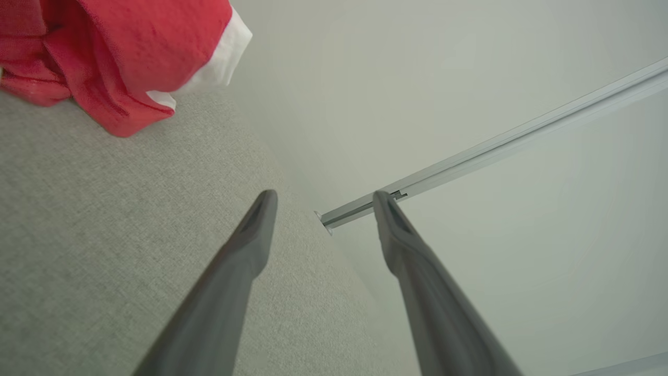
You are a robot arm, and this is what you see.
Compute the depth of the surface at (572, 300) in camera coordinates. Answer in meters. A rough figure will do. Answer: 0.82 meters
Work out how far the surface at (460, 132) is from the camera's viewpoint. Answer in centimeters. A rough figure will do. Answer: 65 centimeters
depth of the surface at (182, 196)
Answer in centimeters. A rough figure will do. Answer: 22 centimeters
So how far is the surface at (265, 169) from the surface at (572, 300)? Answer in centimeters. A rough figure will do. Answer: 109 centimeters
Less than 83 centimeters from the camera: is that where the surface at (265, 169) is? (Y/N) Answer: Y
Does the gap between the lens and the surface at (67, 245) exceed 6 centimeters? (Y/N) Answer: Y
